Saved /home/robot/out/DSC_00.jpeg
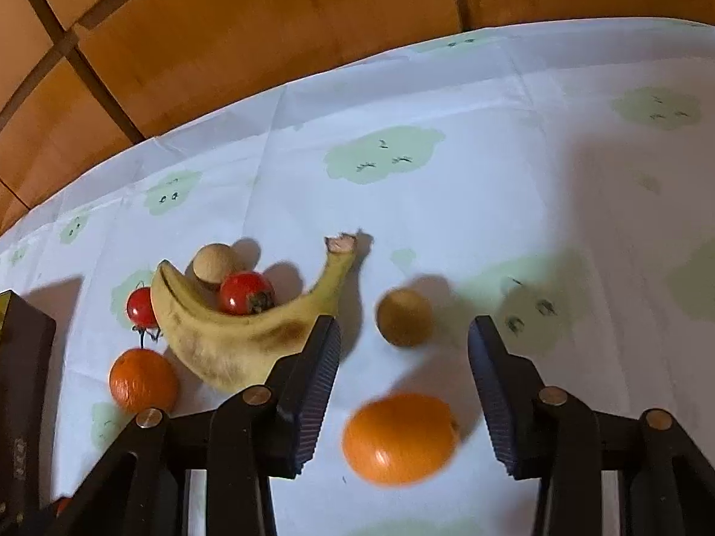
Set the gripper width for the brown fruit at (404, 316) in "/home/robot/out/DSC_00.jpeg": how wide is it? ~2.4cm
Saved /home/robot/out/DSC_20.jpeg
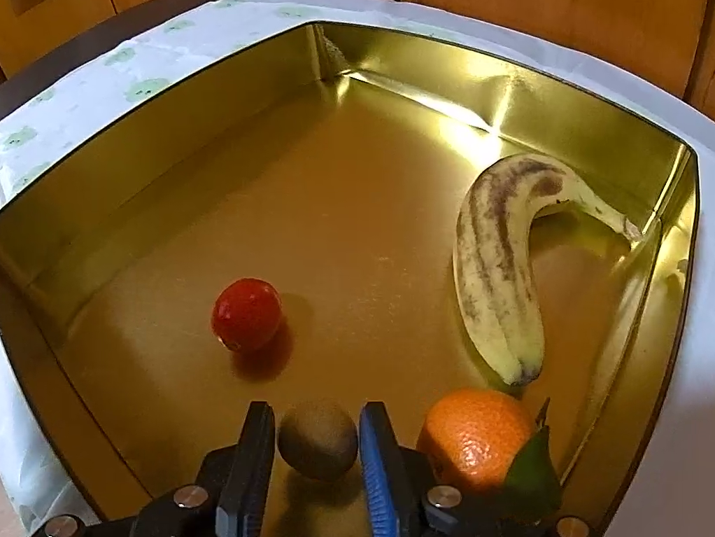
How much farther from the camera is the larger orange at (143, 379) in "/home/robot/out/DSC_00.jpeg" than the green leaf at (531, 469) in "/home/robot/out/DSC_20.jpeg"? 3.9cm
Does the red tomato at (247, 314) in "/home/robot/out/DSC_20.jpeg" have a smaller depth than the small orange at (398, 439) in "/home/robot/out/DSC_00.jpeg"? No
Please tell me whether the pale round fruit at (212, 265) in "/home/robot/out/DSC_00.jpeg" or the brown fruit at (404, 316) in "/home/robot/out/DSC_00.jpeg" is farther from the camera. The pale round fruit
